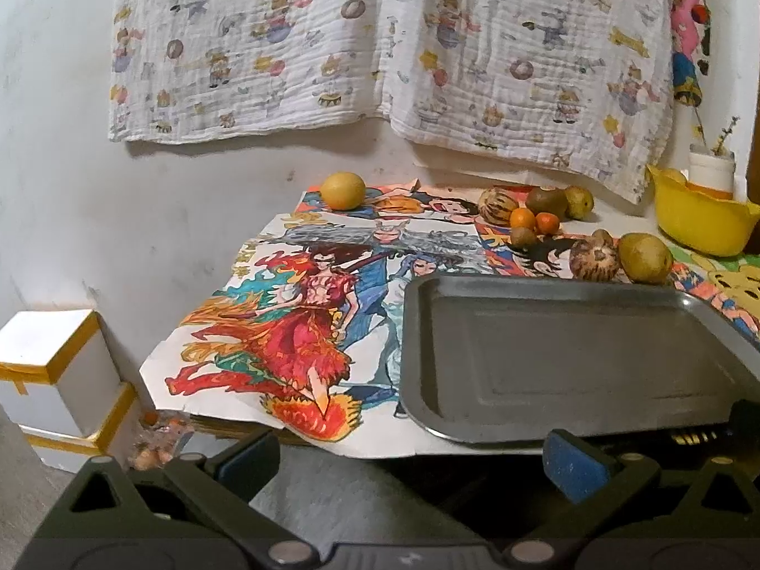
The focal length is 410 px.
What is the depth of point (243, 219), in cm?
66.8
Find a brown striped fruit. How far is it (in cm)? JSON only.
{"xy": [596, 262], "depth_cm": 37.0}
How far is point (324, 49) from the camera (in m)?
0.493
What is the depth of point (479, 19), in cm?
47.0
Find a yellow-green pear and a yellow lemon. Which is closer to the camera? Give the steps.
Yellow-green pear: pixel (645, 265), depth ≈ 38.5 cm
Yellow lemon: pixel (342, 190), depth ≈ 52.6 cm
Compare the depths: 38.5 < 52.6
Closer: yellow-green pear
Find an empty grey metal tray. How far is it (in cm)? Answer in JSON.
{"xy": [575, 358], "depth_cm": 28.2}
